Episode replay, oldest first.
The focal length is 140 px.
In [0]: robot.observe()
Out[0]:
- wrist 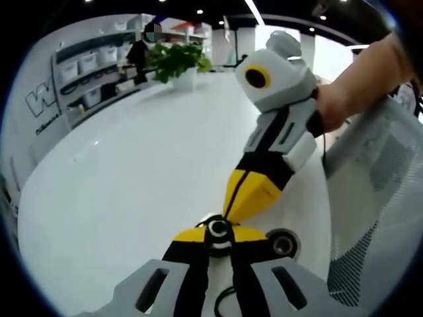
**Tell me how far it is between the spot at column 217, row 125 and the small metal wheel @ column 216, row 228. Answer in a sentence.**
The vector from the spot at column 217, row 125 to the small metal wheel @ column 216, row 228 has a length of 254 millimetres.

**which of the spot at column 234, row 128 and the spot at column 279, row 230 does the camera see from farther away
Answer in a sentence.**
When the spot at column 234, row 128 and the spot at column 279, row 230 are compared by camera distance, the farther is the spot at column 234, row 128.

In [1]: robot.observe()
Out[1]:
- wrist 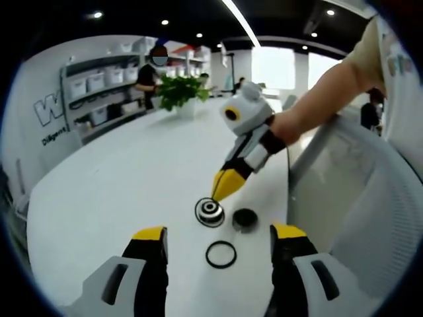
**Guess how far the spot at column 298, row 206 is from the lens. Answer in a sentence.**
Seen from the camera, the spot at column 298, row 206 lies at a depth of 250 millimetres.

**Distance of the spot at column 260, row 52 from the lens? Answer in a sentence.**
Measured from the camera, the spot at column 260, row 52 is 3751 millimetres away.

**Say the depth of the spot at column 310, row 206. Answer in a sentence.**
The spot at column 310, row 206 has a depth from the camera of 219 millimetres.

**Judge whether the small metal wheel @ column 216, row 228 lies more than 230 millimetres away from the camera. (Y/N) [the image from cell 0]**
N.

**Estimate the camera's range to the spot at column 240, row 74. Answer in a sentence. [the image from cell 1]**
Relative to the camera, the spot at column 240, row 74 sits at a depth of 4442 millimetres.

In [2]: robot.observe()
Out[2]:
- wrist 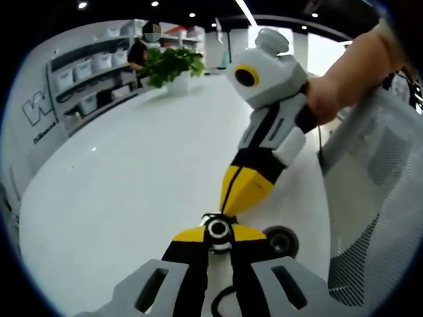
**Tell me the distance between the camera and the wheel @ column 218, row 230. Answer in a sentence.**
The camera sees the wheel @ column 218, row 230 at a depth of 121 millimetres.

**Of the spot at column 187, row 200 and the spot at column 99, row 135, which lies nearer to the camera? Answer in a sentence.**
Measured from the camera, the closer of the spot at column 187, row 200 and the spot at column 99, row 135 is the spot at column 187, row 200.

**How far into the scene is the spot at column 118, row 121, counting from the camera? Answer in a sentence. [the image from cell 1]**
The z-distance from the camera to the spot at column 118, row 121 is 2008 millimetres.

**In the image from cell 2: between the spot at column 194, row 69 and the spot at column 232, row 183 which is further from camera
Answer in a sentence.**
Of the spot at column 194, row 69 and the spot at column 232, row 183, the camera is farther from the spot at column 194, row 69.

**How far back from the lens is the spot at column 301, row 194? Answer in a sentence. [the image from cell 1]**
The depth at the spot at column 301, row 194 is 269 millimetres.

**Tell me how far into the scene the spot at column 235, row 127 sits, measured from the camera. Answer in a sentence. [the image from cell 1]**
The spot at column 235, row 127 lies at roughly 230 millimetres from the camera.

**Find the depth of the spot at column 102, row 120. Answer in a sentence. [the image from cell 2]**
The camera is separated from the spot at column 102, row 120 by 606 millimetres.

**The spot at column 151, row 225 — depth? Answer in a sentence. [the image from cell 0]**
The distance between the lens and the spot at column 151, row 225 is 143 millimetres.

